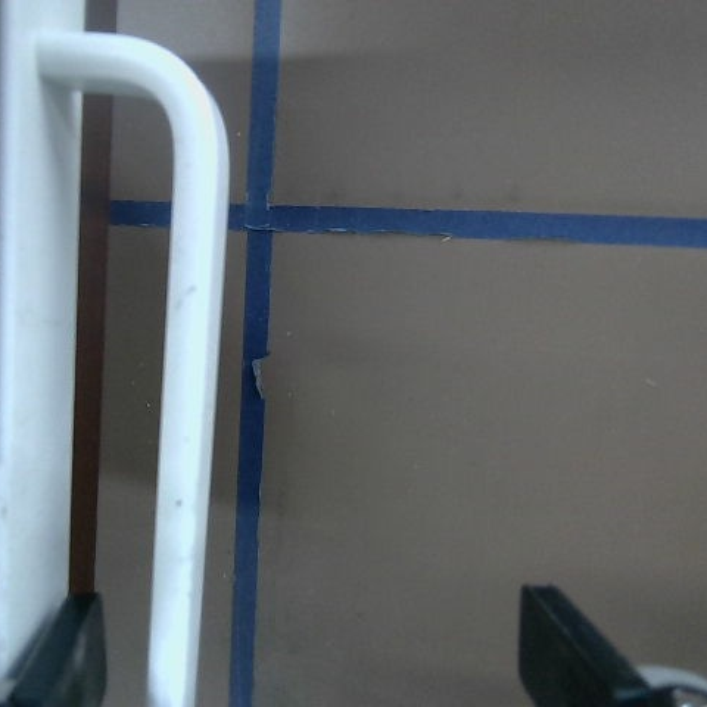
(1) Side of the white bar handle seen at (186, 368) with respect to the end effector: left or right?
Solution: Left.
